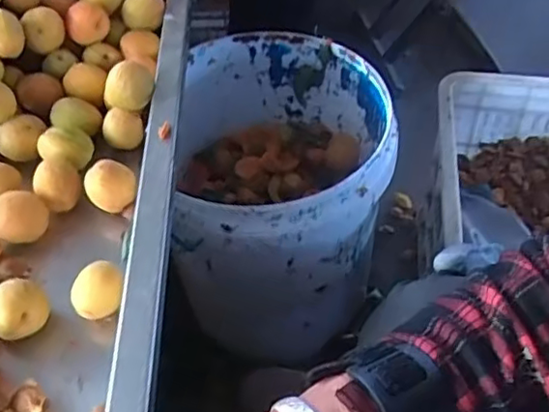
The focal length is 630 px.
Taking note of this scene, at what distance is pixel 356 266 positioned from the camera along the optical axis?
2.658 feet

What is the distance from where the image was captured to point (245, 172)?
2.855 feet

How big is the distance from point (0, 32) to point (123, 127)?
0.547ft

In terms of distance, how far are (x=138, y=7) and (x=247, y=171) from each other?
25.9 centimetres

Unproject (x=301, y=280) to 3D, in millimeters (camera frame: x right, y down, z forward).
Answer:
(32, 89, 760)

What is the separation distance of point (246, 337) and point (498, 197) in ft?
1.30

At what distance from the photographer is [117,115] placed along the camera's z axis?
0.63m

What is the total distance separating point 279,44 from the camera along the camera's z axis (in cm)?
88.9

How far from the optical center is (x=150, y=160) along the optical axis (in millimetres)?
563

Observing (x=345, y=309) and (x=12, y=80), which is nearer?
(x=12, y=80)

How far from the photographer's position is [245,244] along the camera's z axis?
26.39 inches

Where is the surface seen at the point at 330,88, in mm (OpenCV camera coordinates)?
(78, -165, 884)

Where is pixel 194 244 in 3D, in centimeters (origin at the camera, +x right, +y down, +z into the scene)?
(-8.8, 4.2, 69.9)

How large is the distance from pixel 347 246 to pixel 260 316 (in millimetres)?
160

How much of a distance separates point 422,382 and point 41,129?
0.48 metres

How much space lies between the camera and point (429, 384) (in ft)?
0.96

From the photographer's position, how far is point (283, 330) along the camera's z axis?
845 millimetres

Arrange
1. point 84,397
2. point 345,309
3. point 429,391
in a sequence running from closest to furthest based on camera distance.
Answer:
point 429,391 < point 84,397 < point 345,309

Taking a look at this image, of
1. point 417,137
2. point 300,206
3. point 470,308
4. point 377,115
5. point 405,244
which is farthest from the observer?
point 417,137

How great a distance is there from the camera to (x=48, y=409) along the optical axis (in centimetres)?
46.6

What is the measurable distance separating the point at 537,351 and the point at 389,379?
0.254 feet

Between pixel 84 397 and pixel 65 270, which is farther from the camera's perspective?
pixel 65 270
